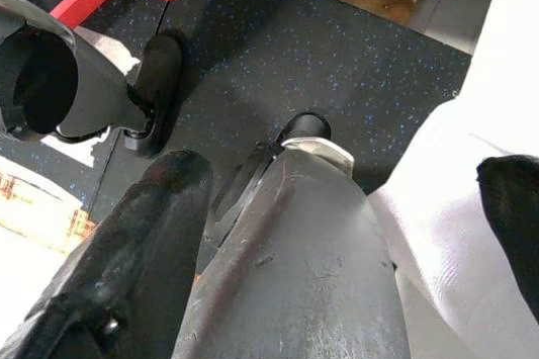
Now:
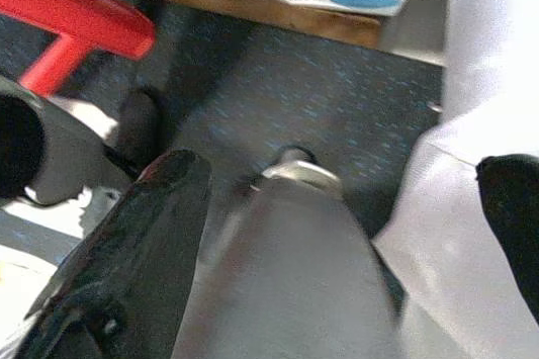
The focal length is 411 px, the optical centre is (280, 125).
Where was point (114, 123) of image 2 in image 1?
[138, 62]
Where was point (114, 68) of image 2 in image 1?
[144, 6]
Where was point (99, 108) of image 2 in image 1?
[125, 45]
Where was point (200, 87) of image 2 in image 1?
[227, 39]
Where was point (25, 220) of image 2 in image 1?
[43, 144]
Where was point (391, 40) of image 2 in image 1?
[426, 21]
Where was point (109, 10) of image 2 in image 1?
out of view
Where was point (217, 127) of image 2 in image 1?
[238, 82]
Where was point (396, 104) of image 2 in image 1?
[419, 87]
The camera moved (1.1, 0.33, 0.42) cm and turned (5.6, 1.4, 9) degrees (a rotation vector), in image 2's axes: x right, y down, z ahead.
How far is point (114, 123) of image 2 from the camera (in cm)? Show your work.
In image 1: (138, 62)
Lens distortion: small
With the camera's turn undone = (138, 62) rotated by (-5.6, -1.4, -9) degrees = (123, 126)
Shift in x = 123 − 114 = 9 px, too small to triangulate
Depth by eye ≈ 62.7 cm
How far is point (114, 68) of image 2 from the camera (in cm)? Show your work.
In image 1: (144, 6)
Lens distortion: small
With the camera's turn undone = (144, 6) rotated by (-5.6, -1.4, -9) degrees = (122, 70)
Shift in x = 122 − 114 = 8 px, too small to triangulate
Depth by eye ≈ 62.7 cm
